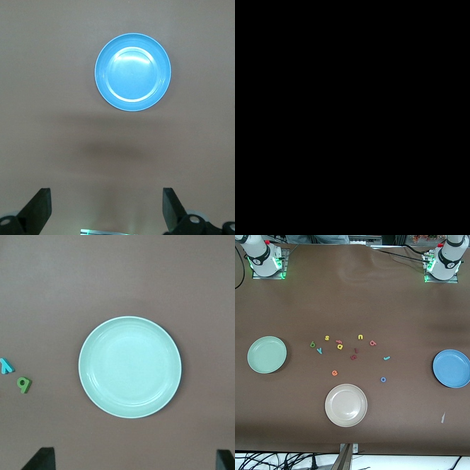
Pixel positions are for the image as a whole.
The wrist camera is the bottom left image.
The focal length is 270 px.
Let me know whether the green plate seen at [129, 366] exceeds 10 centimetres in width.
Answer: yes
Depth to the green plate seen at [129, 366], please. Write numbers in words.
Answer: fifty-five centimetres
